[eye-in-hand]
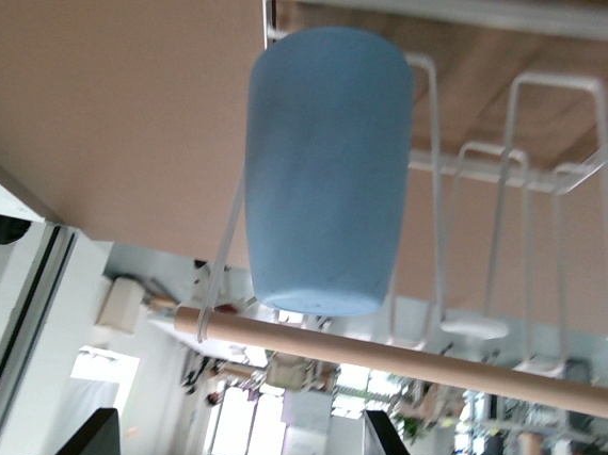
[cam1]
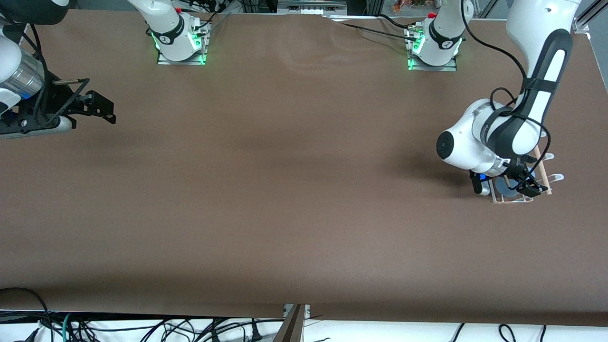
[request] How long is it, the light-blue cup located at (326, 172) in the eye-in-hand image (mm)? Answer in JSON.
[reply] {"value_mm": 123}
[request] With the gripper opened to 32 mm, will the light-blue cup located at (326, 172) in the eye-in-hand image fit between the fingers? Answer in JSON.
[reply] {"value": false}
